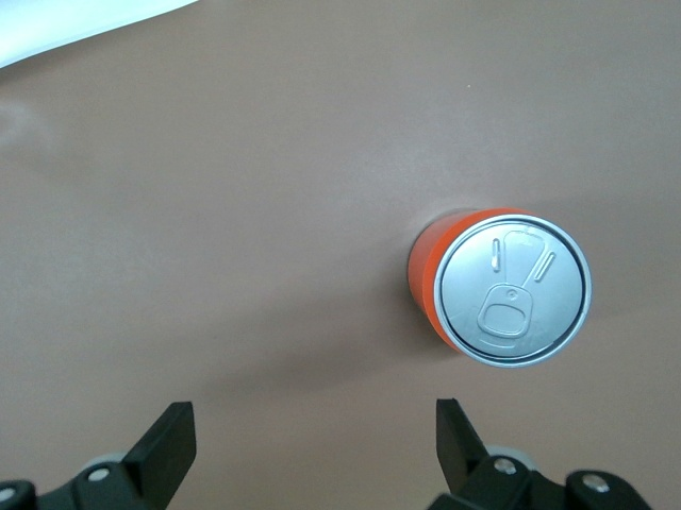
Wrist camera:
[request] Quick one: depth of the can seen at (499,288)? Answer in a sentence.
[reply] Measured from the camera, the can seen at (499,288) is 0.436 m away.
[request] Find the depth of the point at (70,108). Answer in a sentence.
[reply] The point at (70,108) appears at a camera distance of 0.650 m.
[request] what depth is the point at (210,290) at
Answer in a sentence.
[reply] The point at (210,290) has a depth from the camera of 0.663 m.
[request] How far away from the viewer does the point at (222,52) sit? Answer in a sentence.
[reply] From the lens, the point at (222,52) is about 0.625 m away.
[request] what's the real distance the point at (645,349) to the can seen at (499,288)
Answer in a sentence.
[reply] The can seen at (499,288) lies at a distance from the point at (645,349) of about 0.366 m.
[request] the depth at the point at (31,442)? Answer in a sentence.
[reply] The point at (31,442) lies at roughly 0.713 m from the camera.
